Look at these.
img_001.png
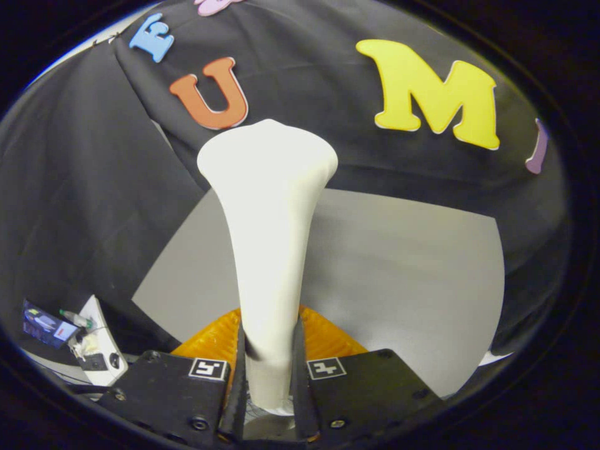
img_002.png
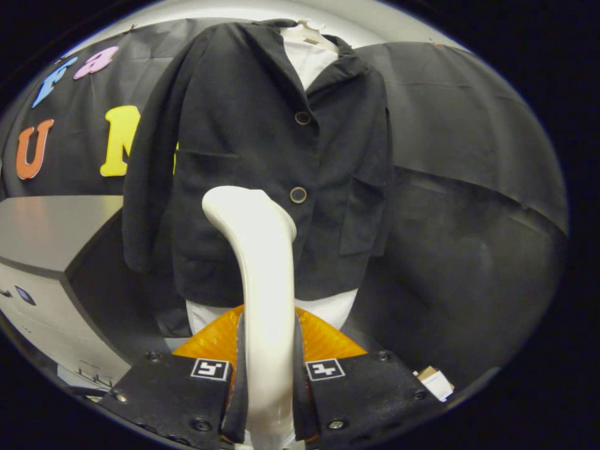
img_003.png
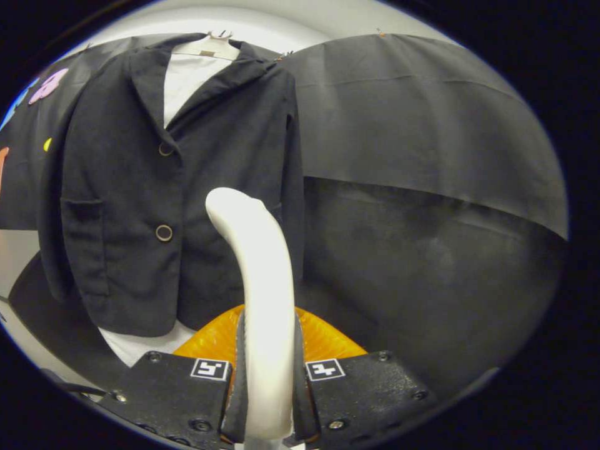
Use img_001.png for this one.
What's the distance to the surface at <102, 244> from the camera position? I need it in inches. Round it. 20 inches
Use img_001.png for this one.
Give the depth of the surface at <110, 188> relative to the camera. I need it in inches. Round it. 19 inches
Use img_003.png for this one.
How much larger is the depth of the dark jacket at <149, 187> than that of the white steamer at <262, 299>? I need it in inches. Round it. 3 inches
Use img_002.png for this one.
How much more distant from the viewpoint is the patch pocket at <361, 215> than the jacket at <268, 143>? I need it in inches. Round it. 4 inches
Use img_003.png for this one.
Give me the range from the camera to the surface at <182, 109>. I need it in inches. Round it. 7 inches
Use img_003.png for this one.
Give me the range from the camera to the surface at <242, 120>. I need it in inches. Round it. 9 inches
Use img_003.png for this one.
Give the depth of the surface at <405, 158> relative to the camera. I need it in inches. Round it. 15 inches
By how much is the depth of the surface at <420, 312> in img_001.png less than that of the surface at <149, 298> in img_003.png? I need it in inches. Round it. 1 inch
